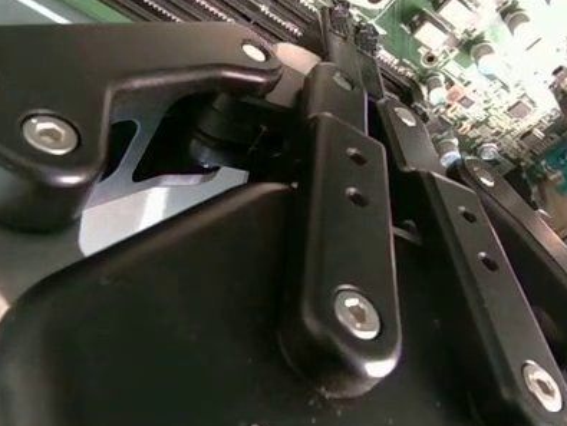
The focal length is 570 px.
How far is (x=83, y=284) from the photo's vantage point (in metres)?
0.07

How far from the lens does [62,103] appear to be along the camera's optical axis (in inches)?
3.22

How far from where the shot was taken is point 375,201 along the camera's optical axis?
0.309ft

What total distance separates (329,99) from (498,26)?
3.92 inches

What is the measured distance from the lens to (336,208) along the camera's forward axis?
0.09 metres

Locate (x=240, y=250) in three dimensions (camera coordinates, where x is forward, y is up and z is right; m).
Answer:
(0.082, -0.005, -0.006)

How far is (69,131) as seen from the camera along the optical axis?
0.08 metres

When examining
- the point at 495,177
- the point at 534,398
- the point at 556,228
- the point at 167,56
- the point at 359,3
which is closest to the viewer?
the point at 534,398

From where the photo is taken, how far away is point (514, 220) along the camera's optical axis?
120mm

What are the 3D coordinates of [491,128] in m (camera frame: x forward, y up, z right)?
(0.218, 0.033, 0.081)

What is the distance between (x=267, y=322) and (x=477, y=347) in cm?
3.1

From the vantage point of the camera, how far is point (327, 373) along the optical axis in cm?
6.8

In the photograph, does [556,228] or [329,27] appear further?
[556,228]

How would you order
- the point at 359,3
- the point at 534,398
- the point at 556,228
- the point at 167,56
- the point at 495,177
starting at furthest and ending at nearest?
the point at 556,228 > the point at 359,3 > the point at 495,177 > the point at 167,56 > the point at 534,398

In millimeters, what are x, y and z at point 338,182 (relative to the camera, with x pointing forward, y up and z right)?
(93, 5, 9)

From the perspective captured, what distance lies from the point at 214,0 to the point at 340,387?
143 millimetres

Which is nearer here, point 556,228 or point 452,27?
point 452,27

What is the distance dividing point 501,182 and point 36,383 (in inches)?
4.41

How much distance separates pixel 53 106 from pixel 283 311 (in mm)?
43

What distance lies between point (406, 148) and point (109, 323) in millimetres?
81

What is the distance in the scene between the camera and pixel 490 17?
0.18 m

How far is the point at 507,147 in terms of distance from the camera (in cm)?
22.5
